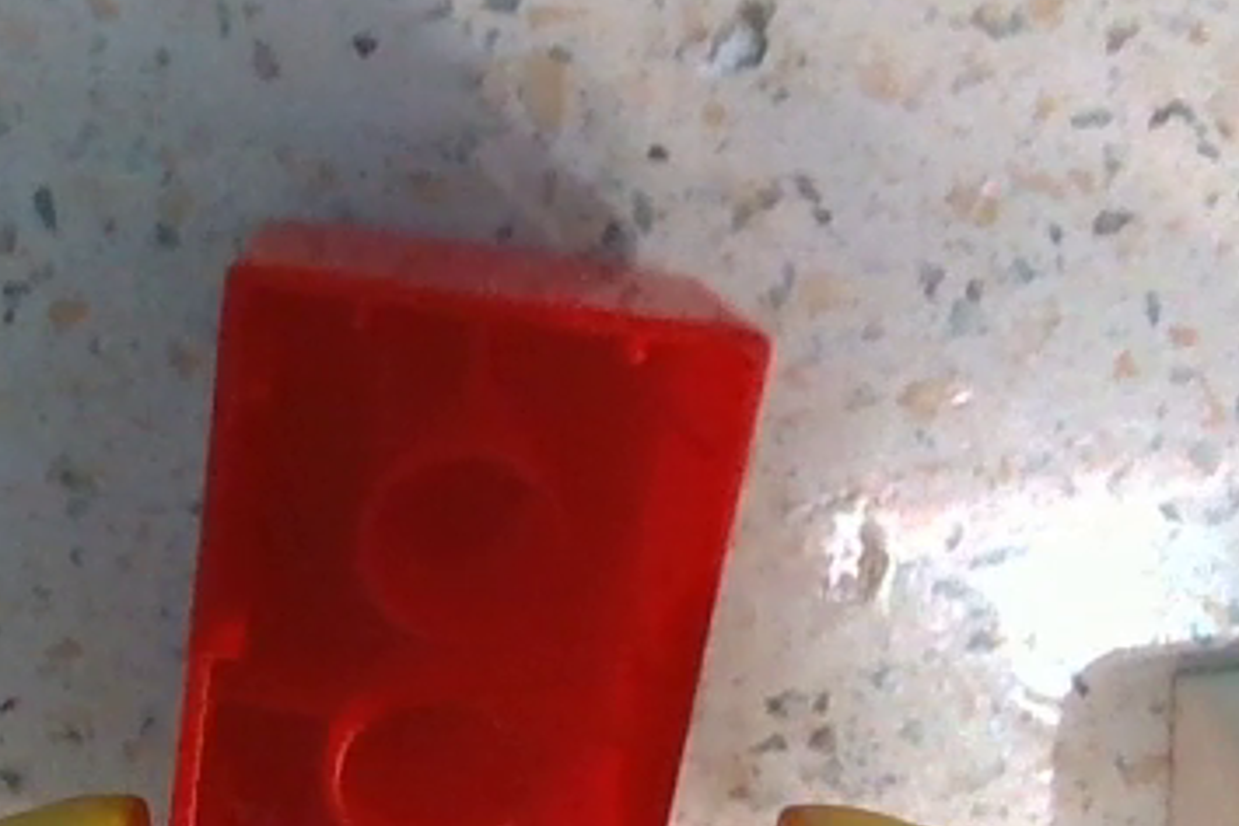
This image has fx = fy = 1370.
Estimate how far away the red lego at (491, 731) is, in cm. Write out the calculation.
Real span ≈ 3.1 cm
Edges: (185, 699), (680, 751)
Span in pixels = √((680 − 185)² + (751 − 699)²) = 498 px
Depth = focal length × real span / span in pixels = 1370 × 3.1 / 498 = 8.5 cm
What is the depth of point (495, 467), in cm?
8.2
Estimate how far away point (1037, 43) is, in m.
0.10
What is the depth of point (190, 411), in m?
0.10
